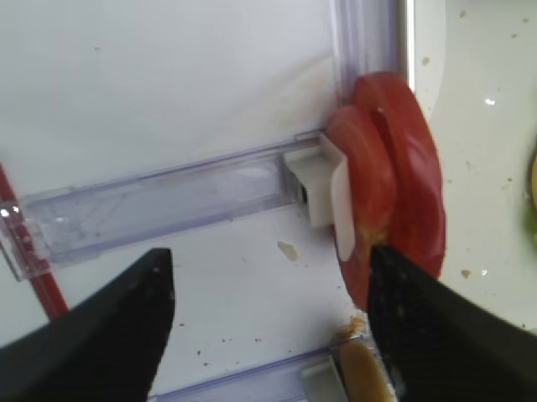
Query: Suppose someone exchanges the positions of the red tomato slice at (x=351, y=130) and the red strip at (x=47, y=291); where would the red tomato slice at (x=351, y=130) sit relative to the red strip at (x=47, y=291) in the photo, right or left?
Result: left
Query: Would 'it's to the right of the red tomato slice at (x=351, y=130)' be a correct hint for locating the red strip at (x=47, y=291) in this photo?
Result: no
